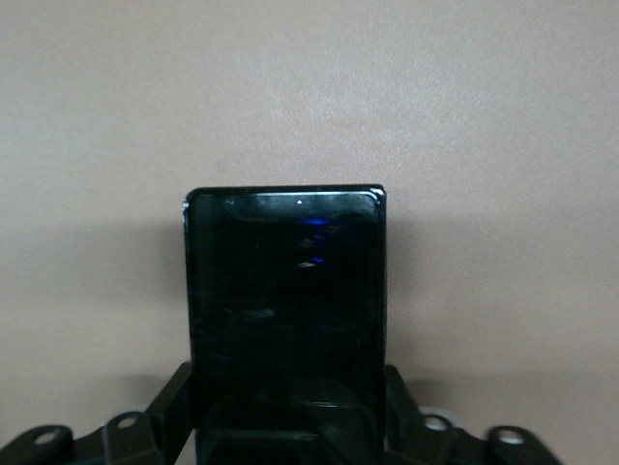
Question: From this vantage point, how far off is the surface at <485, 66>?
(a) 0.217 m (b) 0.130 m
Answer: b

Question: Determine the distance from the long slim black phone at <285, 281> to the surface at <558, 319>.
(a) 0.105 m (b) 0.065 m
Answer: a

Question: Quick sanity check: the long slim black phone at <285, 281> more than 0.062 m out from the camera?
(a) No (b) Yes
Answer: b

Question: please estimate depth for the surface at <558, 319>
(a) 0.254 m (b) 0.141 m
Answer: b

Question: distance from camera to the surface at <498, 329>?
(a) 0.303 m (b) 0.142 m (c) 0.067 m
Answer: b

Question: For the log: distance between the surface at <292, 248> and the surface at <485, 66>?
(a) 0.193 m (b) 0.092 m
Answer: b

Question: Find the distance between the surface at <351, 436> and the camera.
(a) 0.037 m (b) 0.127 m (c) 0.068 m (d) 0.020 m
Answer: b

